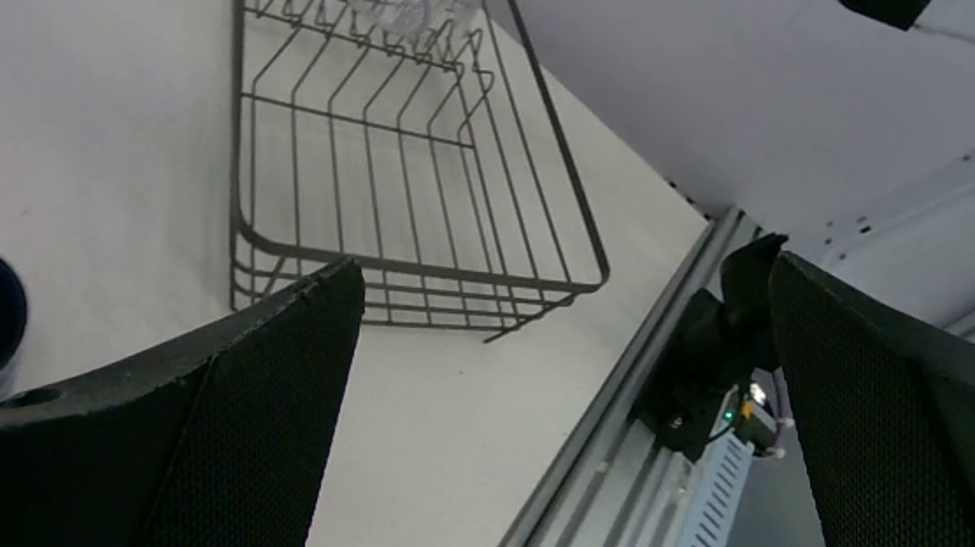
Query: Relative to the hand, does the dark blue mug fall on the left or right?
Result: left
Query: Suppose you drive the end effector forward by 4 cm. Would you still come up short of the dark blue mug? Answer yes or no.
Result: yes
